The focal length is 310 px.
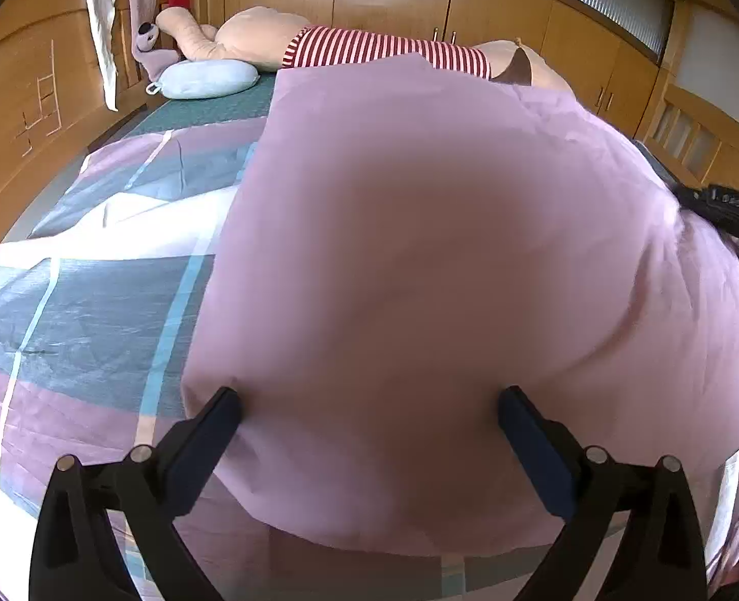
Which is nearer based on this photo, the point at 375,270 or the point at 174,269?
the point at 375,270

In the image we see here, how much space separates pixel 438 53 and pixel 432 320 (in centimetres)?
83.7

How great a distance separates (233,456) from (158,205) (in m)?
0.311

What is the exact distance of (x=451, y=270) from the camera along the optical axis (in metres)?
0.116

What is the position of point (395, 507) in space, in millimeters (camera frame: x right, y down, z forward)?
(9, 74, 95)

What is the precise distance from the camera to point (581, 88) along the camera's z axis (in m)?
0.830

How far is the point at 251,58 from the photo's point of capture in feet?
1.837

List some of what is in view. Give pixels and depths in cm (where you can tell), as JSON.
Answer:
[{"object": "large mauve cloth", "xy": [444, 261], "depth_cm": 11.7}, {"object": "pale blue pillow", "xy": [205, 78], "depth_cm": 51.5}, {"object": "green mattress cover", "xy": [205, 111], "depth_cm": 52.0}, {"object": "white cloth", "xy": [103, 37]}, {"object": "patchwork bed sheet", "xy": [88, 307]}, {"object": "red-striped shirt", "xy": [383, 52]}]

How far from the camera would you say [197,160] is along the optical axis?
1.200ft

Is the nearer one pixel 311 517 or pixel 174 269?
pixel 311 517

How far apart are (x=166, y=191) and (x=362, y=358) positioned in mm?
348

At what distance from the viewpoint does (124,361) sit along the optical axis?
0.185 m

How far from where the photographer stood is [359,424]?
99 mm

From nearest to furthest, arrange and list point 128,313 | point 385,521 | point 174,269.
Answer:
1. point 385,521
2. point 128,313
3. point 174,269

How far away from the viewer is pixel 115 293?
0.724 ft

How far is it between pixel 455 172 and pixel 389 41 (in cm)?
77.3

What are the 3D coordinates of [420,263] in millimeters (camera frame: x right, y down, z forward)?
(19, -14, 116)

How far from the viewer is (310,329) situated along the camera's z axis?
0.107 m
